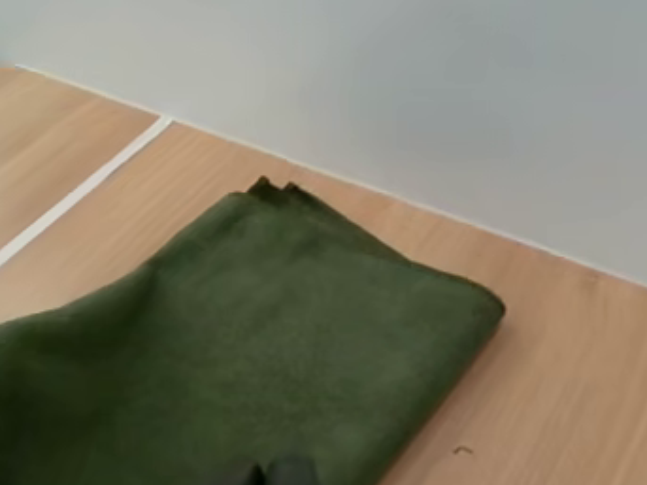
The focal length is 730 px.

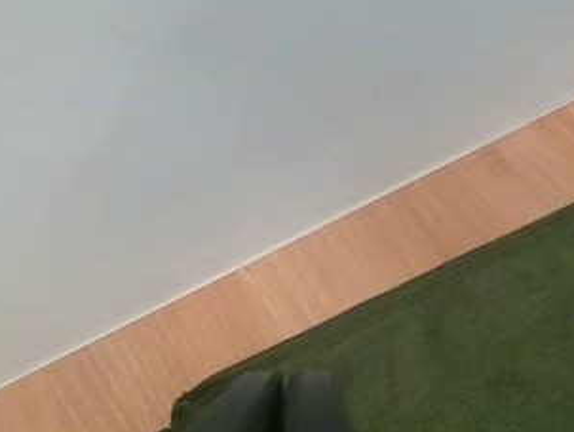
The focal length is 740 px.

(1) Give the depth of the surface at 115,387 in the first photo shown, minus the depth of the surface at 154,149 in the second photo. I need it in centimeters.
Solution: 11.9 centimeters.
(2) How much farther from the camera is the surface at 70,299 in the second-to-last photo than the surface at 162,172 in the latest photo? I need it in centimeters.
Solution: 16.9 centimeters.
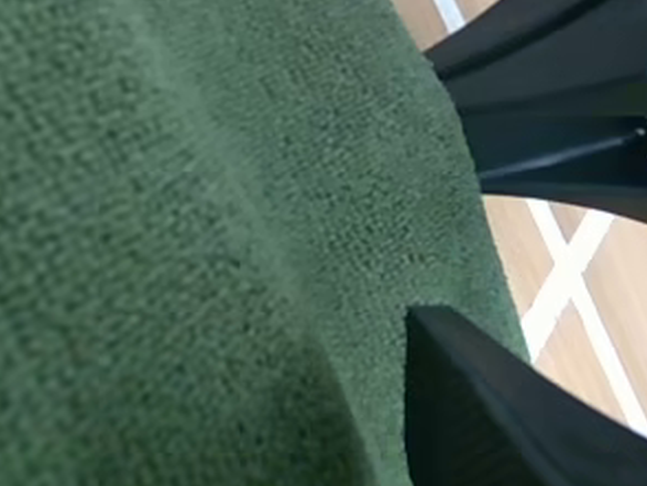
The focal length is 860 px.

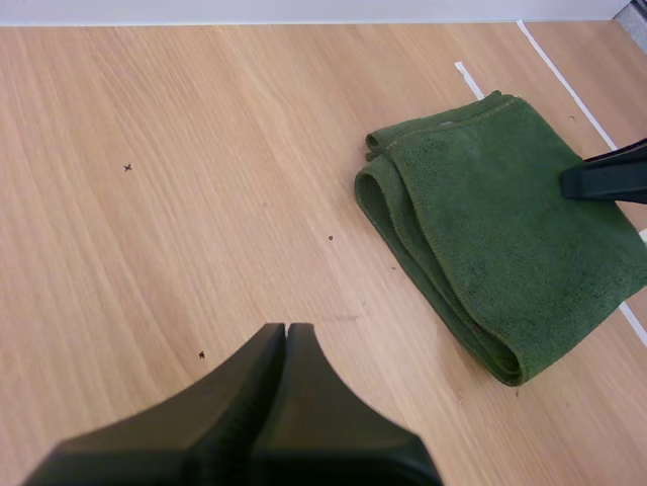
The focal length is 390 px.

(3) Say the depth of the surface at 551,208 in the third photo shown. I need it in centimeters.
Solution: 27.3 centimeters.
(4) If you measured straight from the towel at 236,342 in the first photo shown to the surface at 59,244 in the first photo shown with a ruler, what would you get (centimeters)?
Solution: 15.9 centimeters.
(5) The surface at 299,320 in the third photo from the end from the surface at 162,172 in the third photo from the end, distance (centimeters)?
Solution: 9.4 centimeters.
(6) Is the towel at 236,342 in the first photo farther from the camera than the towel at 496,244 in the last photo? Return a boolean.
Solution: True
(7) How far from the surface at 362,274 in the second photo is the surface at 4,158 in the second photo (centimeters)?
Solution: 15.8 centimeters.
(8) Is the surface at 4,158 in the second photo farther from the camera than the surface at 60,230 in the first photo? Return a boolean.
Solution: False
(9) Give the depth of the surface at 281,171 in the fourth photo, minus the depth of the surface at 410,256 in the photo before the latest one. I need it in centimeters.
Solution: 12.3 centimeters.
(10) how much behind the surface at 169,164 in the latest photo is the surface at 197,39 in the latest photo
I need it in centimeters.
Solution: 5.2 centimeters.
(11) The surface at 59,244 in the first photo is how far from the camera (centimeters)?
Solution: 48.4 centimeters.
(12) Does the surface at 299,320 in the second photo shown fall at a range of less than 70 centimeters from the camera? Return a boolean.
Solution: True
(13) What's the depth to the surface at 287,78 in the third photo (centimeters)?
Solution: 13.7 centimeters.
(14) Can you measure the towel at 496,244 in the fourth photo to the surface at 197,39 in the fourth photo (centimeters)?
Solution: 27.1 centimeters.
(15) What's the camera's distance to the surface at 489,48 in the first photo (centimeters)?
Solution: 37.5 centimeters.
